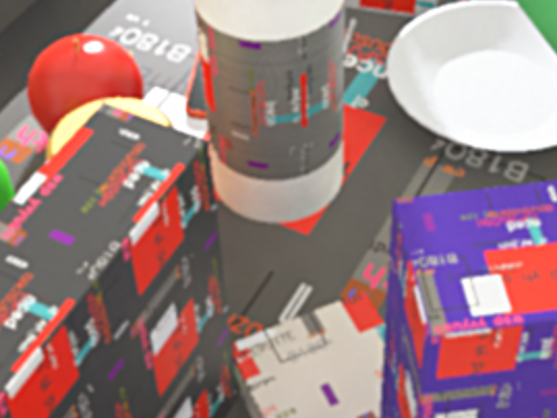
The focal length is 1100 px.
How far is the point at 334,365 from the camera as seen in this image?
615 mm

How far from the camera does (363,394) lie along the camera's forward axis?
1.977ft

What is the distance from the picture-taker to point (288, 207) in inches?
28.06

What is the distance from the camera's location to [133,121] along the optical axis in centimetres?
48.7

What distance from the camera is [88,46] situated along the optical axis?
0.735 meters

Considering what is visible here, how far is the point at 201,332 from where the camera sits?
0.551 meters
